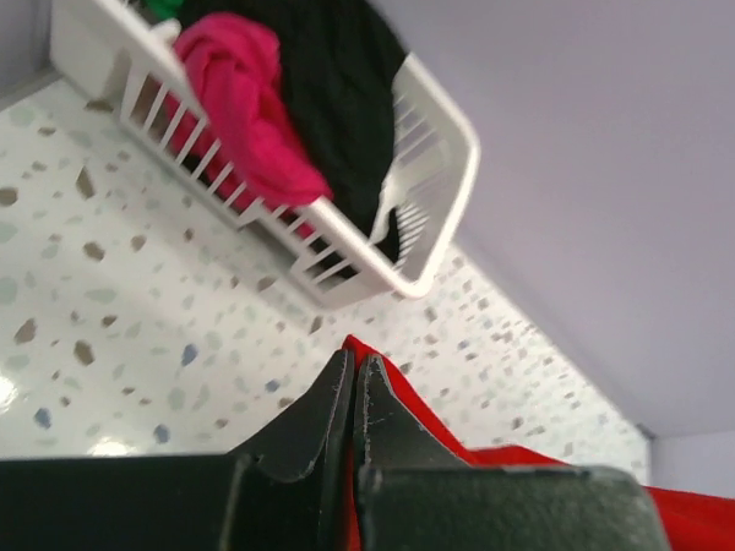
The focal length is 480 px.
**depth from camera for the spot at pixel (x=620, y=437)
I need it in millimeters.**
888

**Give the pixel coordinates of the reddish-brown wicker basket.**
Can't see any reddish-brown wicker basket.

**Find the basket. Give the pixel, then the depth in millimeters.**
(x=437, y=121), 635 mm

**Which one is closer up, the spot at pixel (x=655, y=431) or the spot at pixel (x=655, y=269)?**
spot at pixel (x=655, y=269)

